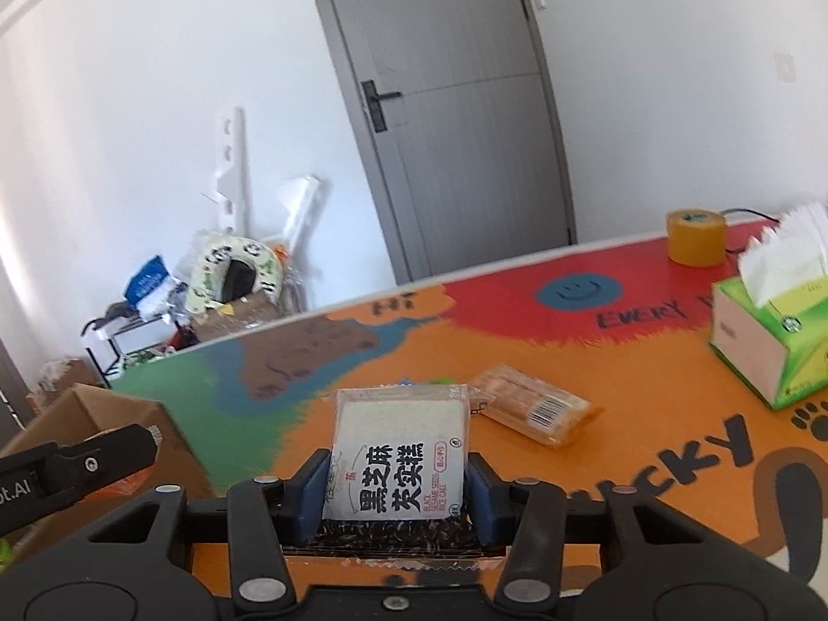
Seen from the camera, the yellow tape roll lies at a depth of 16.4 in.
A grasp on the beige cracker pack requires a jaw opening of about 1.6 in.
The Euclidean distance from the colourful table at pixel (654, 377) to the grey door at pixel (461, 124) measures 66.5 in.
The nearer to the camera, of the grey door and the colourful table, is the colourful table.
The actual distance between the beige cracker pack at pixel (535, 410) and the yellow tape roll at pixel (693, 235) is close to 13.0 in.
